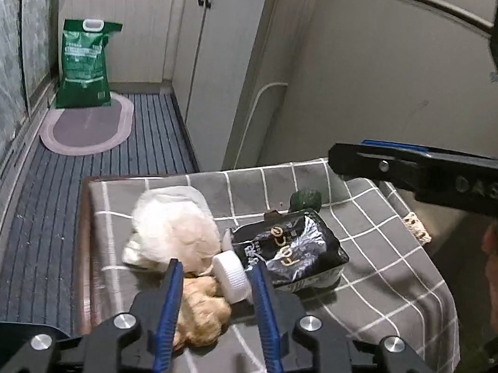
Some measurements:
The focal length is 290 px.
1. How far away does the oval mat @ <89, 125> sit from the point where this was shot (centimeters)? Answer in JSON.
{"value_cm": 107.2}
2. Where in the image do you see a crumpled white bag, and how far from the camera (in centimeters)? Answer in JSON.
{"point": [173, 228], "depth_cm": 16.8}
3. At which pixel can you see the green sack, and how far away, in centimeters? Answer in JSON.
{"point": [85, 65], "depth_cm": 107.0}
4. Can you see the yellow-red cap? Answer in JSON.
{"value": false}
5. Locate the black snack bag and estimate the distance from the camera (centimeters). Answer in JSON.
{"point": [287, 251], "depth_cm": 17.4}
